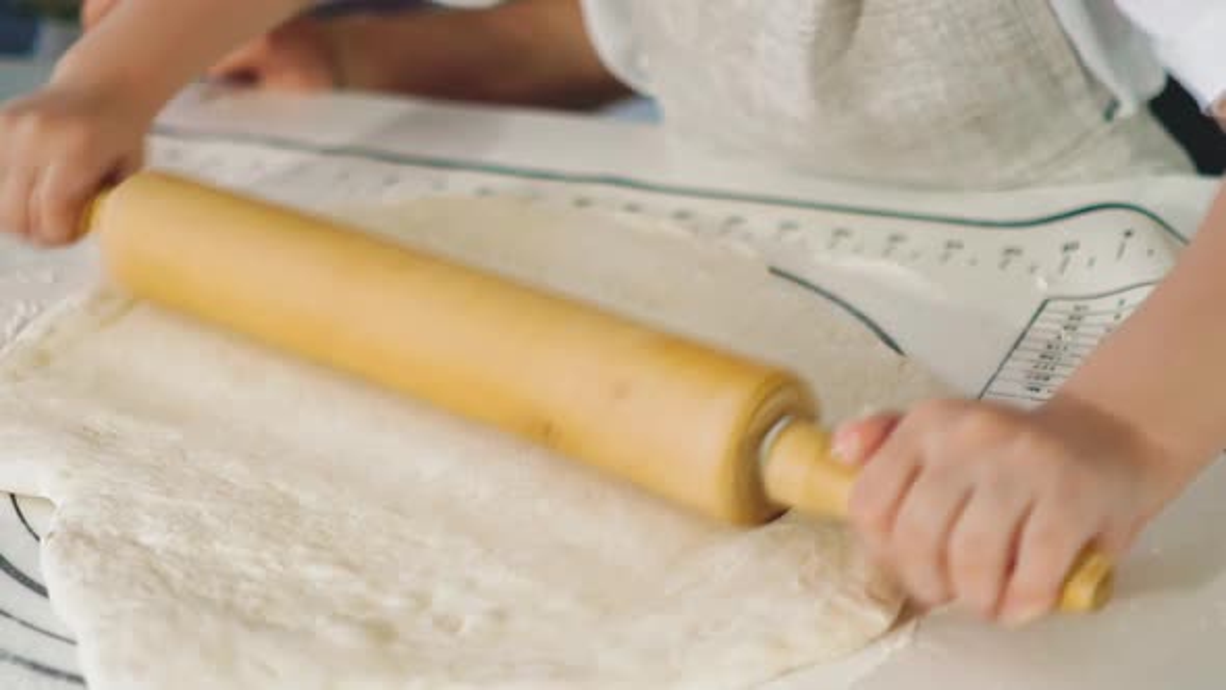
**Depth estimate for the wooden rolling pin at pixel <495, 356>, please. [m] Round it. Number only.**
0.65

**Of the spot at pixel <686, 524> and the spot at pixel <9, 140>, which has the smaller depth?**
spot at pixel <686, 524>

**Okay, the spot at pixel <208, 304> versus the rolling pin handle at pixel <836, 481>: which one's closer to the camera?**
rolling pin handle at pixel <836, 481>

